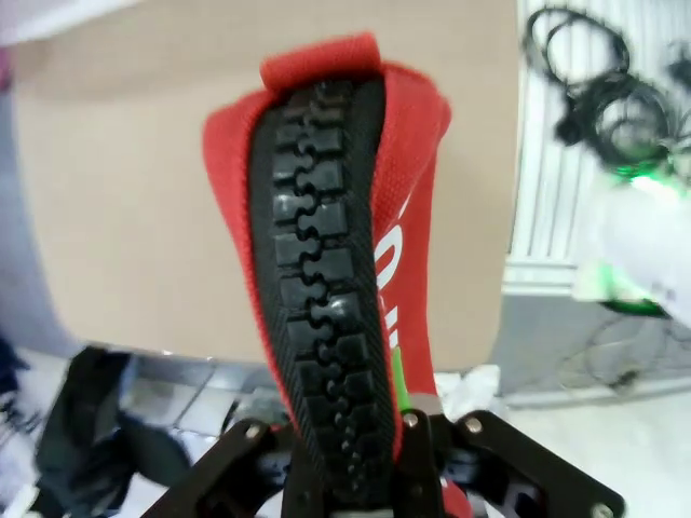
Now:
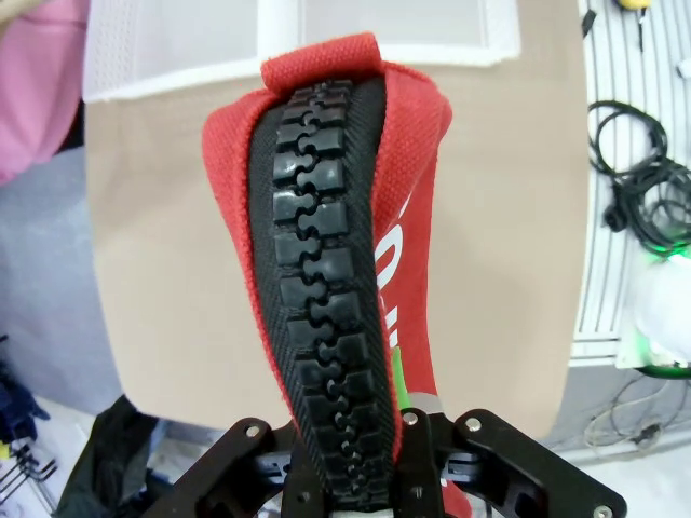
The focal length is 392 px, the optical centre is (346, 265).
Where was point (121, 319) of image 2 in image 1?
[51, 246]
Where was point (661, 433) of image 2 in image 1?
[639, 380]
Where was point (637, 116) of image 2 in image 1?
[594, 26]
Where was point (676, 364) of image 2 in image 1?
[645, 300]
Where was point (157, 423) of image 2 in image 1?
[127, 362]
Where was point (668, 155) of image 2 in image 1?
[630, 71]
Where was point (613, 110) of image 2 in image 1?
[567, 17]
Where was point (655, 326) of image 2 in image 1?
[616, 255]
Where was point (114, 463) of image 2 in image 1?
[85, 404]
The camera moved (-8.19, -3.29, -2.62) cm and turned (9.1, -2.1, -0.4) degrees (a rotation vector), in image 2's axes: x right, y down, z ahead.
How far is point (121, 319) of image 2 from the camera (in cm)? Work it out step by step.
Match in image 1: (51, 246)
Lens distortion: too large to triangulate
Depth by eye ≈ 46.7 cm
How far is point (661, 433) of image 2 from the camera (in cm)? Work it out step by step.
Match in image 1: (639, 380)
Lens distortion: too large to triangulate
Depth by eye ≈ 126.5 cm
